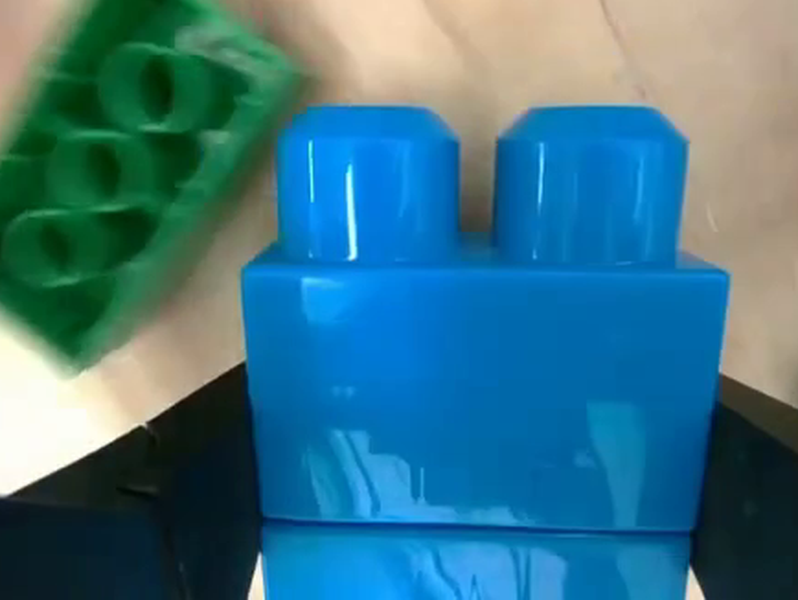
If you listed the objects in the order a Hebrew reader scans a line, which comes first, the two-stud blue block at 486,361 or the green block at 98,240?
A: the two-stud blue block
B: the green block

A: the two-stud blue block

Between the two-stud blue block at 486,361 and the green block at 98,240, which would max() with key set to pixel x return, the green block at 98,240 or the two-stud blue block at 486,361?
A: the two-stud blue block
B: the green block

A: the two-stud blue block

